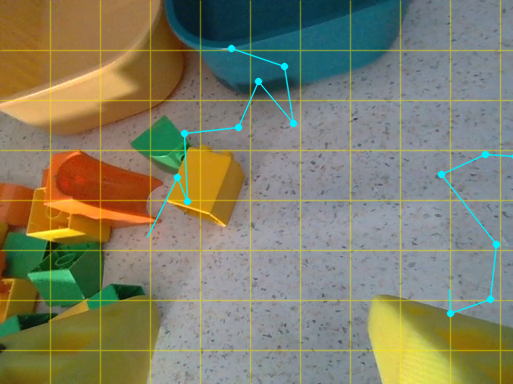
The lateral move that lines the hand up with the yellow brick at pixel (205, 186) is 1.3 in left.
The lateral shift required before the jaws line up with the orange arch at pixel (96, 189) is 4.1 in left.
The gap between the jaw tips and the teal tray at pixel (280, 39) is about 5.9 in.
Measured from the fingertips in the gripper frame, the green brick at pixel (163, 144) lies 2.5 in left, 0.4 in up and 5.2 in forward.
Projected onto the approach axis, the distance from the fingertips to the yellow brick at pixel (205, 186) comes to 4.1 in.
